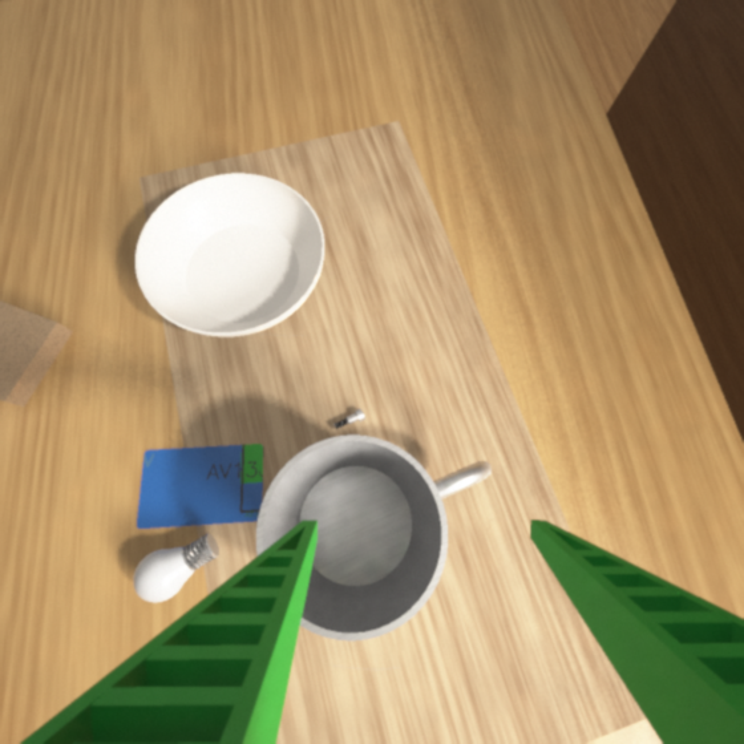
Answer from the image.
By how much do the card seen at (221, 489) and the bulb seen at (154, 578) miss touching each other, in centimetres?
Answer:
1
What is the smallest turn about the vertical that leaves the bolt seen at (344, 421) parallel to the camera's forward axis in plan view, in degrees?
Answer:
61
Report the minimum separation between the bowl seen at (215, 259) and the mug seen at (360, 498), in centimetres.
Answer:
10
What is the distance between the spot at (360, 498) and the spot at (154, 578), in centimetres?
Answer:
13
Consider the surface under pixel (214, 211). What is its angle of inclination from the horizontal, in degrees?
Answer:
46
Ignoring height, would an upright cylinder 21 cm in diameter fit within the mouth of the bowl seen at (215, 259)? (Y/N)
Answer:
N
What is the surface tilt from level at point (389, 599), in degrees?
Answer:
86
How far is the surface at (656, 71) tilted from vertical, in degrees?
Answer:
0
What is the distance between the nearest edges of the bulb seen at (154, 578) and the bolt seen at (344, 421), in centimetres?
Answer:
11
